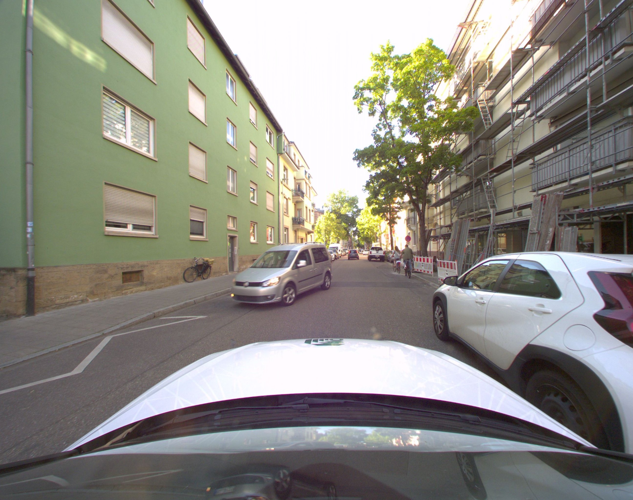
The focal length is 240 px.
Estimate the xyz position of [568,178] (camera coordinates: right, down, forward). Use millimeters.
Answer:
(8700, -2415, 8307)

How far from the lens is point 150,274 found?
888 cm

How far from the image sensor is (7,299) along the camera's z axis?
18.3 feet

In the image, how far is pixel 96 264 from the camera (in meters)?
7.08

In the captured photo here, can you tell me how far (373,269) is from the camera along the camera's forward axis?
712 inches

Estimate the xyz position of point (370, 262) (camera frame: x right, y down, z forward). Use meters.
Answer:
(5.49, 1.55, 26.35)

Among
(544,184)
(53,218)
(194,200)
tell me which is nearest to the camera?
(53,218)

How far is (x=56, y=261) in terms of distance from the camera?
243 inches

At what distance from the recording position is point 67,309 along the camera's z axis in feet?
20.2

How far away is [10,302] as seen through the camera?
18.3ft

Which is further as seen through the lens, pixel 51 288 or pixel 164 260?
pixel 164 260

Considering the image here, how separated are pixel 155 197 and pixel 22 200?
12.5 ft

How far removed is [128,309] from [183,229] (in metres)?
5.07

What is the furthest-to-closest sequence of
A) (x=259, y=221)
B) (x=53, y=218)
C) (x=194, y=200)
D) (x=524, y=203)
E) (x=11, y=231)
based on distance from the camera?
(x=259, y=221) → (x=194, y=200) → (x=524, y=203) → (x=53, y=218) → (x=11, y=231)

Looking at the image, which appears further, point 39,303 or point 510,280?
point 39,303

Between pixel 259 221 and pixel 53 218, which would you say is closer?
pixel 53 218

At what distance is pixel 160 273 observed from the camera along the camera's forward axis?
933cm

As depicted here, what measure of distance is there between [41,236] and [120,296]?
8.74ft

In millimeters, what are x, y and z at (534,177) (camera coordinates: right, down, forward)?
(7879, -2591, 8736)

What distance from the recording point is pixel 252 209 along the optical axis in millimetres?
17724

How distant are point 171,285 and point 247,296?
5266mm

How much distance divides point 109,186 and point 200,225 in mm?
4623

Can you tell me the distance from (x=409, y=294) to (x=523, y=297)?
6191 mm
